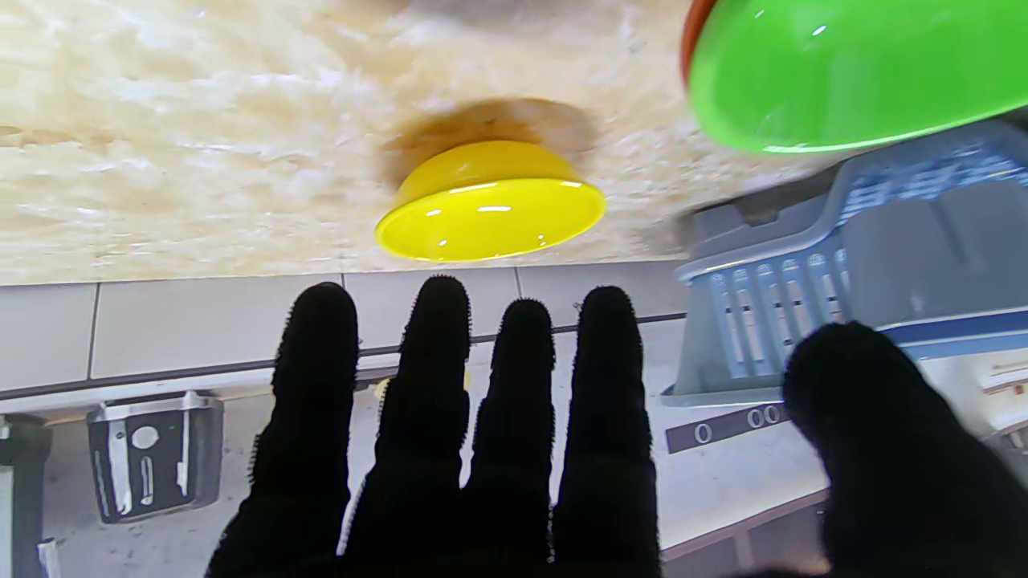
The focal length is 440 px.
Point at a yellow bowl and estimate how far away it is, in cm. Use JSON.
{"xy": [487, 183], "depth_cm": 22.0}
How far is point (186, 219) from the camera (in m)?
0.318
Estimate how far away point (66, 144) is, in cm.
21.4
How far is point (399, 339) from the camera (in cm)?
52.6
